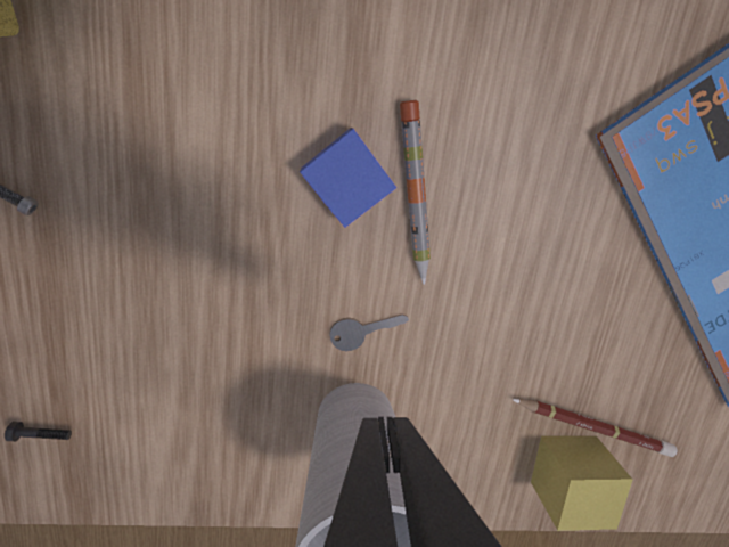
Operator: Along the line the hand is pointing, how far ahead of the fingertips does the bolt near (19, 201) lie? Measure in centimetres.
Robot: Measured along the approach axis, the fingertips are short of the bolt near (19, 201) by 8.9 cm.
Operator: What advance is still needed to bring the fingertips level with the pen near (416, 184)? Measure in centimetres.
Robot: The approach-axis offset between the TCP and the pen near (416, 184) is 9.7 cm.
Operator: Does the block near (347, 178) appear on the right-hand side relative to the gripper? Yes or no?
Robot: No
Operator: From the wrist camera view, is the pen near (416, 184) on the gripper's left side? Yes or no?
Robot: No
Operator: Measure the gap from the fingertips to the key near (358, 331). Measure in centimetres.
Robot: Right now, the key near (358, 331) is 12.2 cm from the gripper tips.
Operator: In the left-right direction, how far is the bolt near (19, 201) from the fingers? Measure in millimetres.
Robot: In the left-right direction, the bolt near (19, 201) is displaced from the claw by 176 mm to the left.
